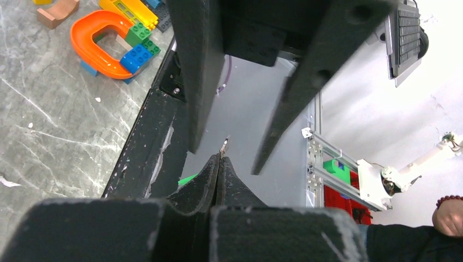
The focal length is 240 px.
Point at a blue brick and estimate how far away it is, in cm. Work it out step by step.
Pixel: (137, 57)
Opposite edges: (126, 69), (146, 49)
Size in the image = sqrt((146 - 126)^2 + (69 - 49)^2) = 28 px
True size: about 5.5 cm
Depth = focal length * true size / size in the image = 240 * 5.5 / 28 = 47.1 cm
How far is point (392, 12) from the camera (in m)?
0.08
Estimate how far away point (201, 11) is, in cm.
10.3
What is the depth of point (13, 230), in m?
0.31
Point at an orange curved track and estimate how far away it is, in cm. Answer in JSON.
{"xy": [101, 20], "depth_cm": 43.9}
